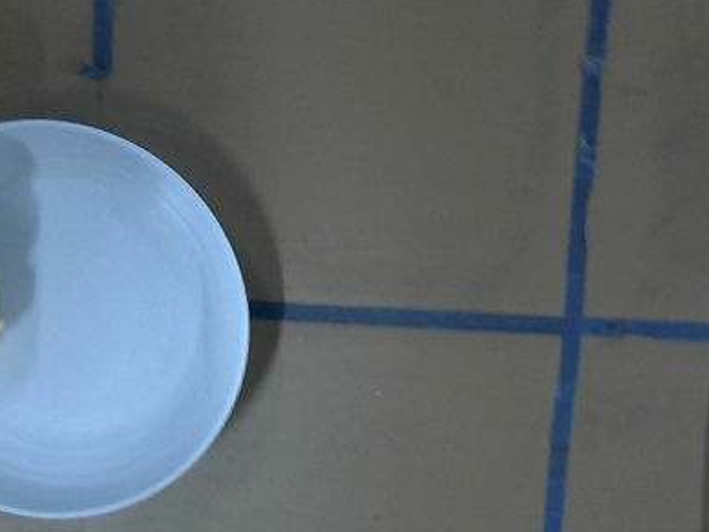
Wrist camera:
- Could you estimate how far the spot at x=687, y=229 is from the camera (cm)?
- Its depth is about 41.4 cm.
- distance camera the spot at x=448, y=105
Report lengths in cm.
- The spot at x=448, y=105 sits about 41.3 cm away.
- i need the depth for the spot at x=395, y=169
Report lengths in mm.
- Approximately 417 mm.
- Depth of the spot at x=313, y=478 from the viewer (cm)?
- Somewhere near 43.8 cm.
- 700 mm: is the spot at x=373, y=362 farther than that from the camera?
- no
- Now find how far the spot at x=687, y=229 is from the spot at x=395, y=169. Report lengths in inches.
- Around 5.8 in, point to point.
